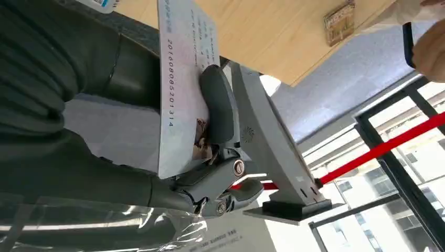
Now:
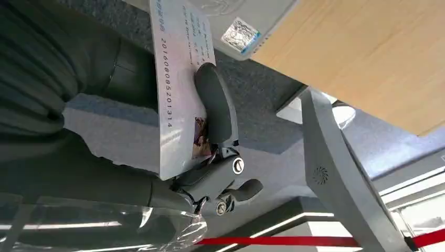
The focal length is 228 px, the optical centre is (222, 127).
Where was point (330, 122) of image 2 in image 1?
[258, 91]
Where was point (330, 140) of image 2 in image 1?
[256, 104]
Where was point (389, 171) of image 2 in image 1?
[315, 131]
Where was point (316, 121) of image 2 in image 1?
[244, 90]
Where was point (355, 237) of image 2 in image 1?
[274, 182]
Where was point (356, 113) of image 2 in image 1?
[282, 81]
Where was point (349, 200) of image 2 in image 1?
[270, 153]
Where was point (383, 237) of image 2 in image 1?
[295, 179]
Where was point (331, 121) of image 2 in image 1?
[259, 90]
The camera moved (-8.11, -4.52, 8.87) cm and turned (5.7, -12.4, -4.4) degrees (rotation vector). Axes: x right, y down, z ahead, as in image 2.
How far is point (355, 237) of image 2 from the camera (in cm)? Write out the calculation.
Match in image 1: (274, 182)
Lens distortion: small
With the camera's turn undone = (274, 182) rotated by (-5.7, 12.4, 4.4) degrees = (326, 218)
Parallax in x = 326 - 355 = -29 px
Pixels from centre = 326 - 222 = 104 px
Depth = (focal length · move right - pixels from centre · move ahead) / parallax = (228 · (-8.11) - 104 · 8.87) / (-29) = (-1849.08 - 922.48) / (-29) = -2771.56 / (-29) = 95.6 cm
